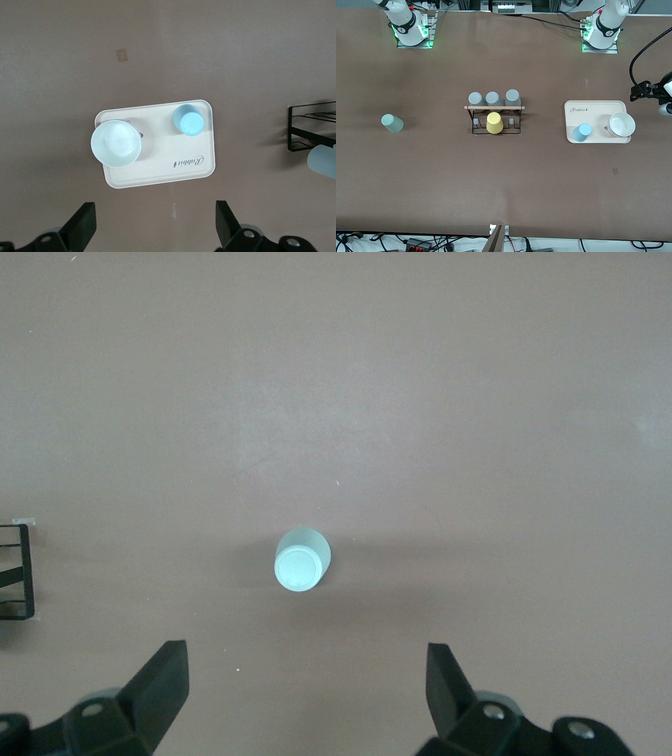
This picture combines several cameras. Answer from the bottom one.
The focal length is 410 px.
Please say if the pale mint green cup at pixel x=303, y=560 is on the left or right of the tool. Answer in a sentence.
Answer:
To line up with the pale mint green cup at pixel x=303, y=560, the gripper must shift left.
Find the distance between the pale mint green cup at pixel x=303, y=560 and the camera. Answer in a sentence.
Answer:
The depth of the pale mint green cup at pixel x=303, y=560 is 47.1 centimeters.
